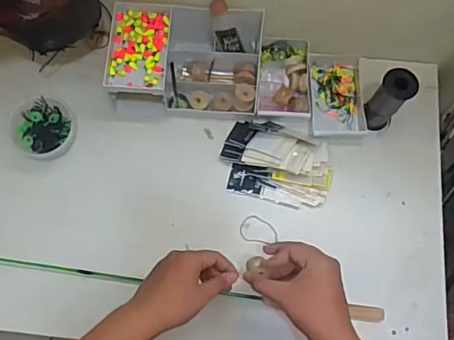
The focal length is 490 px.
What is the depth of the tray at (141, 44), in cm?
73.3
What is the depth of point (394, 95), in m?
0.71
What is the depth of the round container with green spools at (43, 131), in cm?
76.8
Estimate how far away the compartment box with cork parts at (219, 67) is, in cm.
76.7
